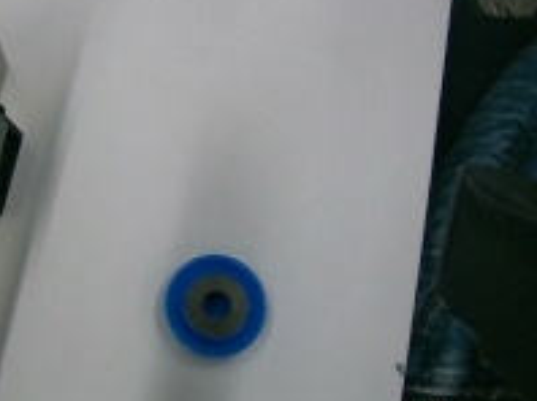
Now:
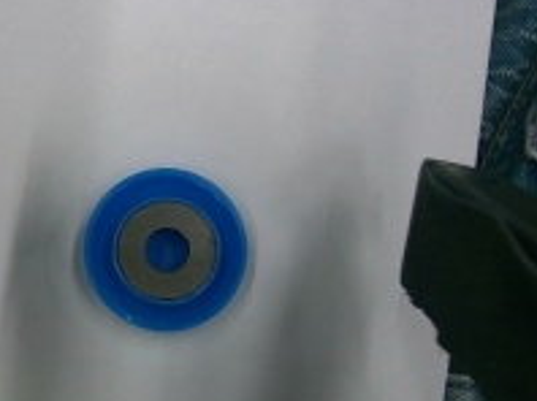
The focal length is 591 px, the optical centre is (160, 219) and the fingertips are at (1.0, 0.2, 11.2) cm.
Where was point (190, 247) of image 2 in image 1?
[231, 304]
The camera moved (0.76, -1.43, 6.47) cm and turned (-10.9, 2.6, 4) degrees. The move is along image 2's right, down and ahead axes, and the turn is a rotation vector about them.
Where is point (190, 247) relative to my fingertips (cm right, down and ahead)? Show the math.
In image 1: (231, 304)
Lens distortion: small
Corrected for the turn = (231, 304) rotated by (10.9, -2.6, -4) degrees = (205, 187)
Shift in y = 187 - 247 = -60 px
Pixels from centre = 187 - 219 = -32 px
Depth = (focal length * move down - pixels from centre * move ahead) / shift = (591 * (-1.43) - (-32) * 6.47) / (-60) = (-845.13 - (-207.04)) / (-60) = -638.09 / (-60) = 10.6 cm
Right of the camera = (x - centre x) * depth / focal length = (190 - 160) * 10.6 / 591 = 0.5 cm
Down from the camera = (y - centre y) * depth / focal length = (247 - 219) * 10.6 / 591 = 0.5 cm
Offset = (right, down, depth) - fingertips = (0.5, 0.5, 10.6) - (1.0, 0.2, 11.2) = (-0.5, 0.3, -0.6) cm
Between the fingers? yes
